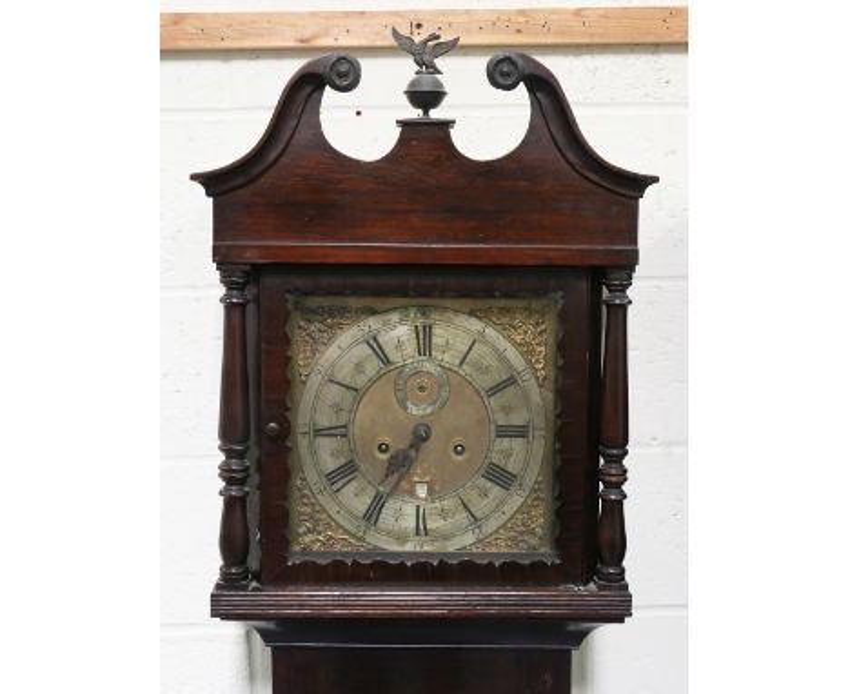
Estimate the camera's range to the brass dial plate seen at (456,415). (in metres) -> approx. 1.59 m
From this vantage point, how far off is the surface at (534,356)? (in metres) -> approx. 1.59 m
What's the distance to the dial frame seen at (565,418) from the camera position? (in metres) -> approx. 1.59 m
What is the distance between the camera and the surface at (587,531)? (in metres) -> approx. 1.60 m
